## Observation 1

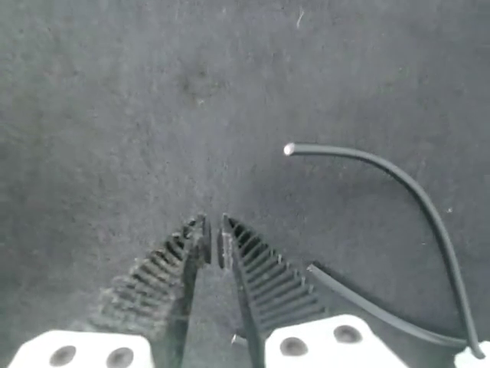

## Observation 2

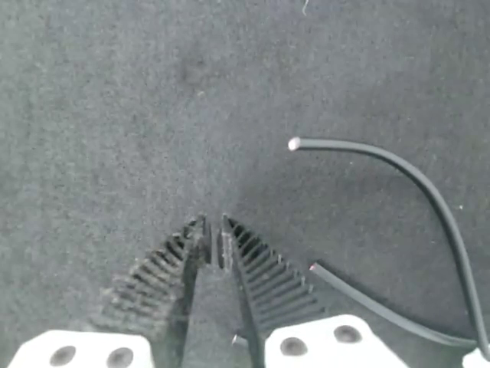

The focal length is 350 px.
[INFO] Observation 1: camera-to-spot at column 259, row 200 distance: 14.9 centimeters
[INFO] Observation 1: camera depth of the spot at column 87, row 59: 14.5 centimeters
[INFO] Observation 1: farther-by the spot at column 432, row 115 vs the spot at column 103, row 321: 6.4 centimeters
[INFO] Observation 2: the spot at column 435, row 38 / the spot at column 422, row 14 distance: 1.0 centimeters
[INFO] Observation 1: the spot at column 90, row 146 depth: 14.8 centimeters
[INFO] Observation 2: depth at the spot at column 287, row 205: 14.3 centimeters
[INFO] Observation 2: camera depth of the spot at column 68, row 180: 14.3 centimeters
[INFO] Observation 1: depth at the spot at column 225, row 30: 14.3 centimeters
